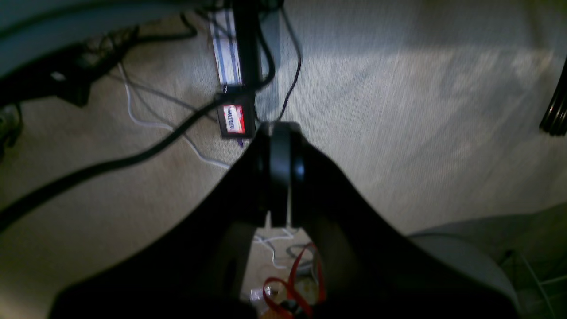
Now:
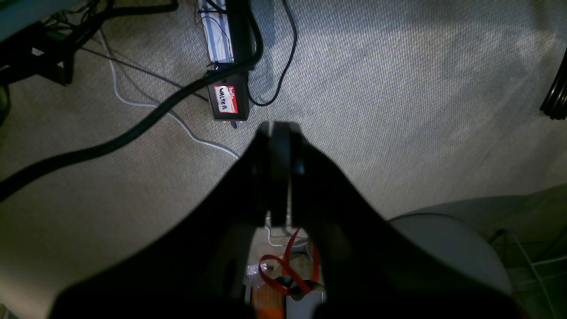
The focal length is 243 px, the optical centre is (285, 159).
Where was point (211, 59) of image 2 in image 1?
[221, 81]
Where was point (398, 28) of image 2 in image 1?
[397, 51]
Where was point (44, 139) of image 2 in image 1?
[56, 158]
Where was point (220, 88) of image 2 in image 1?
[229, 108]
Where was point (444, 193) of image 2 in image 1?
[449, 212]
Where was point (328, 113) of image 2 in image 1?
[331, 132]
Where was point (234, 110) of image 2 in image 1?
[241, 129]
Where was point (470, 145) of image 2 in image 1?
[472, 163]
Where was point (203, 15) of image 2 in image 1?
[214, 41]
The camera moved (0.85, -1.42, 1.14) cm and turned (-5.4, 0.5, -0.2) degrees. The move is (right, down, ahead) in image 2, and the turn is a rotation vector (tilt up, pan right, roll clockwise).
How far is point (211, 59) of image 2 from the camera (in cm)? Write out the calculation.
In image 1: (221, 81)
Lens distortion: small
Without the rotation = (221, 81) rotated by (5.4, -0.5, 0.2) degrees = (217, 54)
Parallax in x = 217 - 211 = 6 px, too small to triangulate
Estimated depth ≈ 55.4 cm
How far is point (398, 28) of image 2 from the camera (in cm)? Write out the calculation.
In image 1: (397, 51)
Lens distortion: small
Without the rotation = (397, 51) rotated by (5.4, -0.5, 0.2) degrees = (400, 23)
Parallax in y = 23 - 28 = -5 px, too small to triangulate
Estimated depth ≈ 54.5 cm
